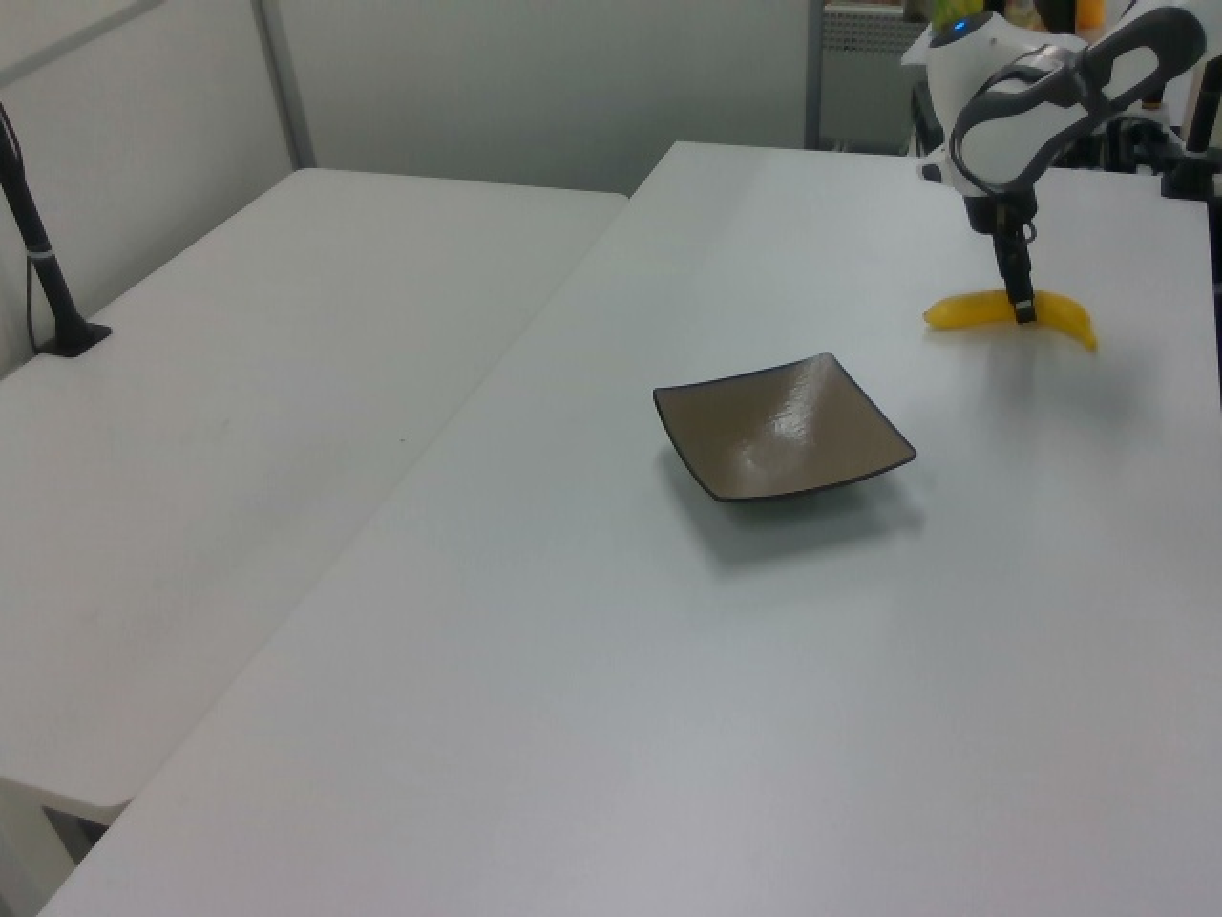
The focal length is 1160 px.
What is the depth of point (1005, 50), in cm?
117.7
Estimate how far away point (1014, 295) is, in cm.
132.6
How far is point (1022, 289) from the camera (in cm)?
133.1
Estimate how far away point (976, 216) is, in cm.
131.8
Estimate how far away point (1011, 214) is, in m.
1.298
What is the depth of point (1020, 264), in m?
1.300
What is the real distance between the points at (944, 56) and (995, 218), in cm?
19.9
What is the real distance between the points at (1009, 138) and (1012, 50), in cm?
12.5
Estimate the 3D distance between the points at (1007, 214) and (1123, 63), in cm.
29.4
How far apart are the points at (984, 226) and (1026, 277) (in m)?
0.075
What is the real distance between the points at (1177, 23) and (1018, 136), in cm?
16.8
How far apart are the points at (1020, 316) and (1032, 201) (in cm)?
13.4
